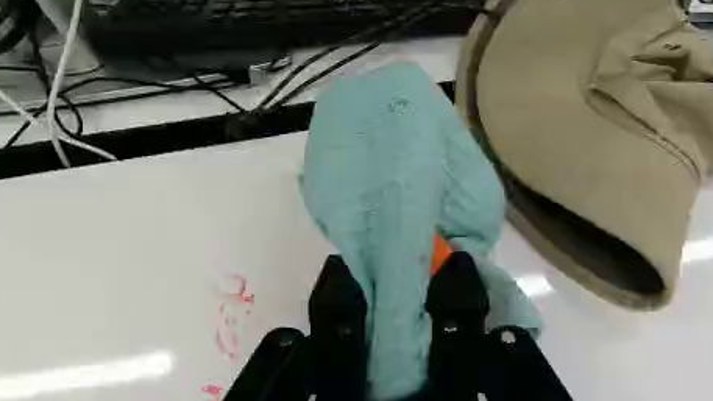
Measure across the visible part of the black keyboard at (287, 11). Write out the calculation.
Real span ≈ 32.4 cm
Endpoints: (101, 21), (484, 1)
Apparent span = √((484 - 101)² + (21 - 1)²) = 384 px
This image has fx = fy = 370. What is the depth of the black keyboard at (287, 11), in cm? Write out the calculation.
Depth = focal length × real span / apparent span = 370 × 32.4 / 384 = 31.2 cm
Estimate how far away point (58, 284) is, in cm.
19.7
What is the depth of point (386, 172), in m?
0.129
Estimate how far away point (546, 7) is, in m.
0.316
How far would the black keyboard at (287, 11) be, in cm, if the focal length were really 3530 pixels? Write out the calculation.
Depth = focal length × real span / apparent span = 3530 × 32.4 / 384 = 297.8 cm
